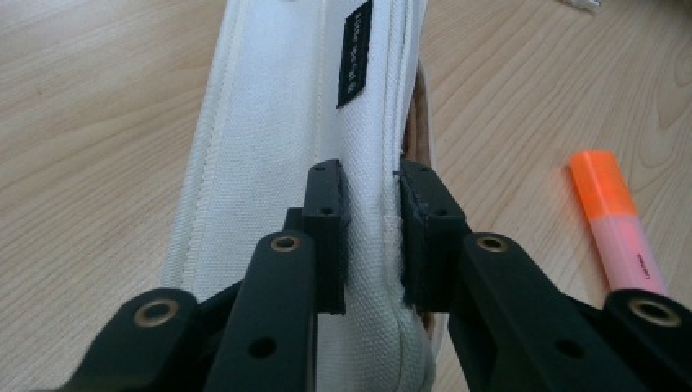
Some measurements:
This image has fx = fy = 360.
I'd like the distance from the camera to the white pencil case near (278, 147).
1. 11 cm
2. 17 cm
2. 17 cm
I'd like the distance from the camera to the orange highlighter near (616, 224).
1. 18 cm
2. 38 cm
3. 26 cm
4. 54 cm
1. 18 cm
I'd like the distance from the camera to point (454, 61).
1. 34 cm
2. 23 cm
2. 23 cm
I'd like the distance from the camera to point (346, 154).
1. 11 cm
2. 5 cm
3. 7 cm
1. 11 cm
